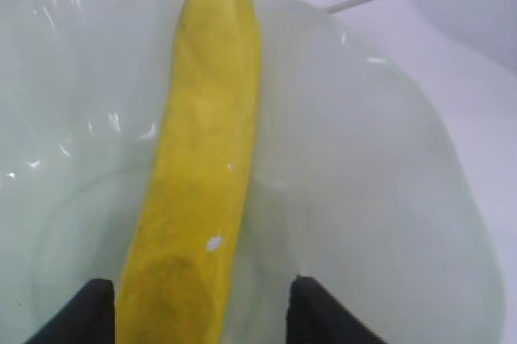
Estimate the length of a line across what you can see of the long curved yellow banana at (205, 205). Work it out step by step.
Real size ~ 3.5 cm
Opposite edges: (145, 194), (242, 212)
Size in the image = sqrt((242 - 145)**2 + (212 - 194)**2) = 99 px
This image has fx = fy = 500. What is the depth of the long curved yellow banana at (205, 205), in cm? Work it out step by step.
Depth = focal length * real size / size in the image = 500 * 3.5 / 99 = 17.7 cm
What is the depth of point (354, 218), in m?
0.192
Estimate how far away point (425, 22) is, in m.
0.256
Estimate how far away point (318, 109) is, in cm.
19.3
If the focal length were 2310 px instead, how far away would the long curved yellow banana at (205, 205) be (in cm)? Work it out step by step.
Depth = focal length * real size / size in the image = 2310 * 3.5 / 99 = 81.7 cm
